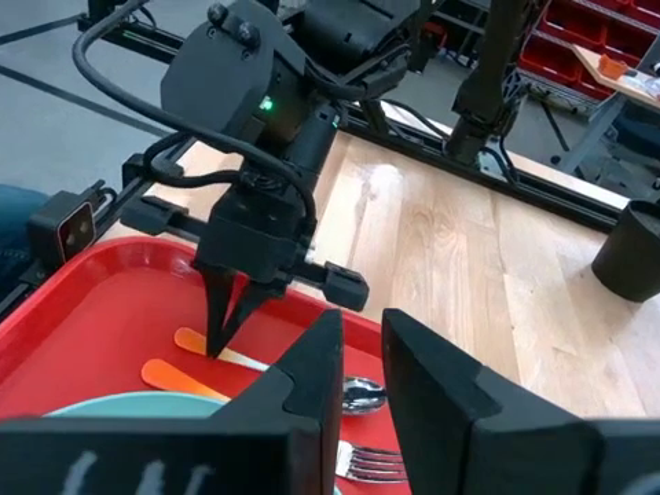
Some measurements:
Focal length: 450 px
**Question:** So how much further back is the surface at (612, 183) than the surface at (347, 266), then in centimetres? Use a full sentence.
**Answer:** The distance from the camera to the surface at (612, 183) exceeds that to the surface at (347, 266) by 246.8 cm.

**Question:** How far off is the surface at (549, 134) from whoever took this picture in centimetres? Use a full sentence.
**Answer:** The surface at (549, 134) appears at a camera distance of 358.4 cm.

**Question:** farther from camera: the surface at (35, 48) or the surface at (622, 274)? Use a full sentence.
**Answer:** Between the surface at (35, 48) and the surface at (622, 274), the object deeper in the scene is the surface at (35, 48).

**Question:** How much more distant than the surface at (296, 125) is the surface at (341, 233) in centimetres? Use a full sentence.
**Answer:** Compared with the surface at (296, 125), the surface at (341, 233) is farther from the lens by 22.4 cm.

